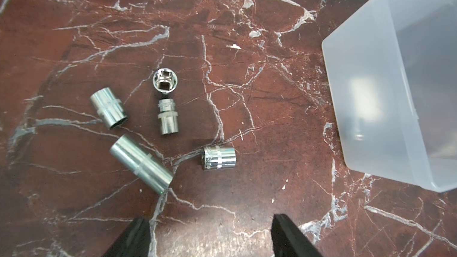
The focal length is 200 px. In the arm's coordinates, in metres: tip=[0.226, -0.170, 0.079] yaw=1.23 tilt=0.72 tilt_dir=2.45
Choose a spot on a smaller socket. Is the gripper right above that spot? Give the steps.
Smaller socket: pixel (108, 106)
Where the gripper would land: (185, 194)
Error right in the image ≈ -0.059 m
Error up in the image ≈ 0.061 m
Image right, in the arm's axes = (cos(yaw), sin(yaw)) = (cos(1.23), sin(1.23)) = (0.334, 0.942)
Image up, in the arm's axes = (-sin(yaw), cos(yaw)) = (-0.942, 0.334)
Move = error right × image right + error up × image up = -0.059 × (0.334, 0.942) + 0.061 × (-0.942, 0.334) = (-0.077, -0.035) m
Goal = tip + move = (0.226, -0.170) + (-0.077, -0.035) = (0.149, -0.205) m
Length of the move = √((-0.077)² + (-0.035)²) = 0.085 m
Lined up (within 0.02 m)? 0.085 ≥ 0.02, so no
